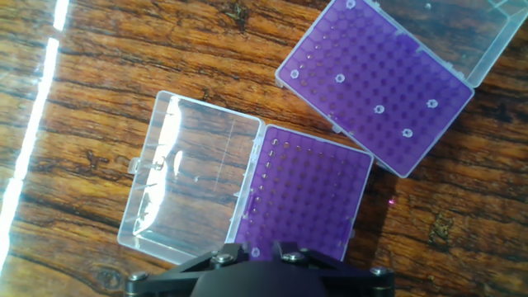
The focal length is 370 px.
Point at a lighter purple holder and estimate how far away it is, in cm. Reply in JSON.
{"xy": [391, 95], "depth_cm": 26.8}
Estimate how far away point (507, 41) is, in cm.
29.2
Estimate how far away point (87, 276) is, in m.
0.316
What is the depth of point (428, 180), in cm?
31.6
